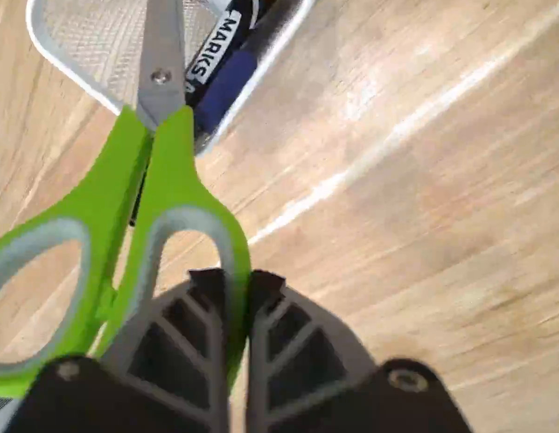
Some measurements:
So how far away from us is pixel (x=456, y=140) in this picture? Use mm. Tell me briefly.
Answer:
The camera sees pixel (x=456, y=140) at a depth of 255 millimeters.
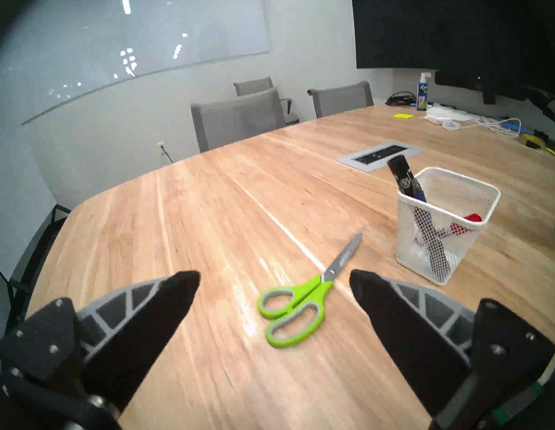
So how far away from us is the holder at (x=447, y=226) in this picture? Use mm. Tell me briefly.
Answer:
The camera sees the holder at (x=447, y=226) at a depth of 204 millimeters.
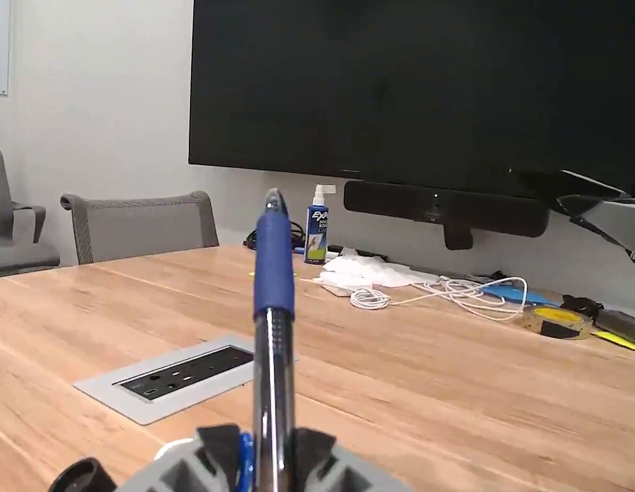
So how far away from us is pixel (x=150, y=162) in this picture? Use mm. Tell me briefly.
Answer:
The camera sees pixel (x=150, y=162) at a depth of 1893 millimeters.
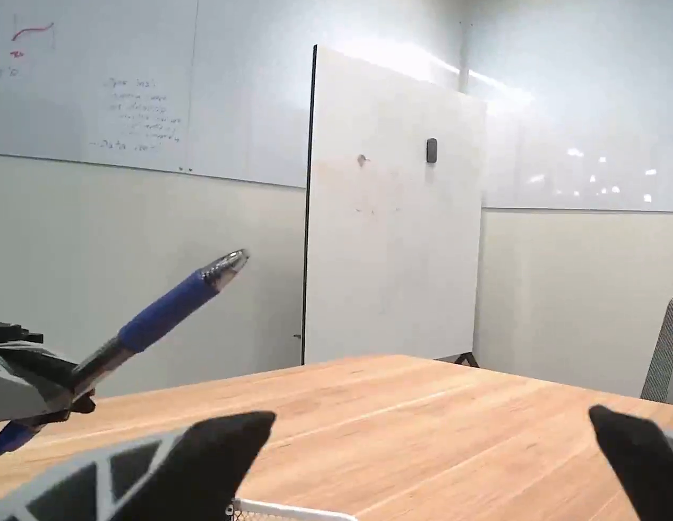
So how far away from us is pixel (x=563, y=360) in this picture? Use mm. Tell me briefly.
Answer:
The camera sees pixel (x=563, y=360) at a depth of 2686 millimeters.
